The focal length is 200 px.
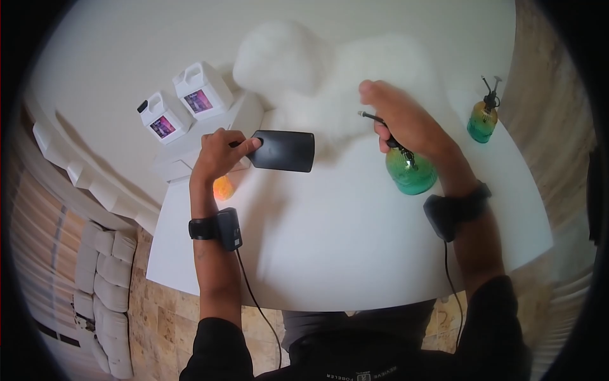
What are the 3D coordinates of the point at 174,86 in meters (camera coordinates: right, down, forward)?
(-0.380, -0.317, 0.400)

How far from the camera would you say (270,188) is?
45.2 centimetres

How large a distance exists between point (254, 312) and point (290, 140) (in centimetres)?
108.9

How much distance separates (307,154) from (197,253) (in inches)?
10.35

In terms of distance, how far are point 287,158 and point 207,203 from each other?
0.16m

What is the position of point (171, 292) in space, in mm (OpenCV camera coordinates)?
(-1144, 819, 1218)

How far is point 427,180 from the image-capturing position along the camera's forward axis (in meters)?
0.25

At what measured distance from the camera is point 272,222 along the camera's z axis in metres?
0.41

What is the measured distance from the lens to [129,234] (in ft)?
5.44

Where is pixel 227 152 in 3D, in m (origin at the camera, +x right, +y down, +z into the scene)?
(-0.132, -0.073, 0.303)

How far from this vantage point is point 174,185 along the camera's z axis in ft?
1.94

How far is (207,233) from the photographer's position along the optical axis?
292 mm

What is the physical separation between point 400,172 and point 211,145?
0.985 feet

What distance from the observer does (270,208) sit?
0.43 meters

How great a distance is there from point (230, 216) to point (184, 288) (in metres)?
0.36

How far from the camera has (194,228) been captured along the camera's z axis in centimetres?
28.9

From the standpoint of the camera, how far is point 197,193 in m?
0.29
